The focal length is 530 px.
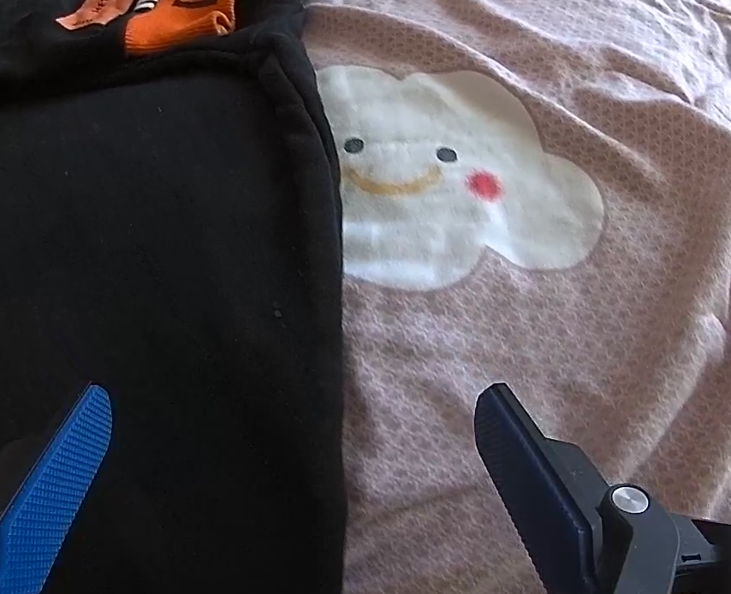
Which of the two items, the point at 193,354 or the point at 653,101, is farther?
the point at 653,101

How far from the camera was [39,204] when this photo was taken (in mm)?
183

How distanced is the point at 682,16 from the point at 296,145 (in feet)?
0.793

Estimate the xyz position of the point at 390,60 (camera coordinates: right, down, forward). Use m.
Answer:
(0.013, -0.103, 0.214)

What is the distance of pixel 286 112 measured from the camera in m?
0.187

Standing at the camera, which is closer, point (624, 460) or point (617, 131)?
point (624, 460)

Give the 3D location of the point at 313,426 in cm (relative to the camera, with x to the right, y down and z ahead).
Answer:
(-1.4, 3.6, 14.1)

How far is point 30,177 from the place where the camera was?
0.627ft

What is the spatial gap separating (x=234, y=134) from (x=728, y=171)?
7.29 inches

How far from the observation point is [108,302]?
16.2cm

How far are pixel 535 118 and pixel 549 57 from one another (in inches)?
1.47

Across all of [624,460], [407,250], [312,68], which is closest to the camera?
[624,460]

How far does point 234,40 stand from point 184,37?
0.099 feet

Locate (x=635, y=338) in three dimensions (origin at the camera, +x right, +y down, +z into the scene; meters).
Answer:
(0.084, 0.014, 0.147)

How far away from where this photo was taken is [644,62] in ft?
0.645

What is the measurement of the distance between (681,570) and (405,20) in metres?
0.222

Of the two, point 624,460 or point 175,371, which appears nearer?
point 624,460

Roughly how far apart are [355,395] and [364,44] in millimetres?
160

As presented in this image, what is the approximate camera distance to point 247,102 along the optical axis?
198mm

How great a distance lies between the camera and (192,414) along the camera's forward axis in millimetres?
145

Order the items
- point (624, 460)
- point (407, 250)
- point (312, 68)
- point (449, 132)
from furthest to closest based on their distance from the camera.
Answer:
point (312, 68), point (449, 132), point (407, 250), point (624, 460)

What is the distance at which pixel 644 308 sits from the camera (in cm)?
15.1

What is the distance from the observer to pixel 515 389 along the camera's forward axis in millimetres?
150
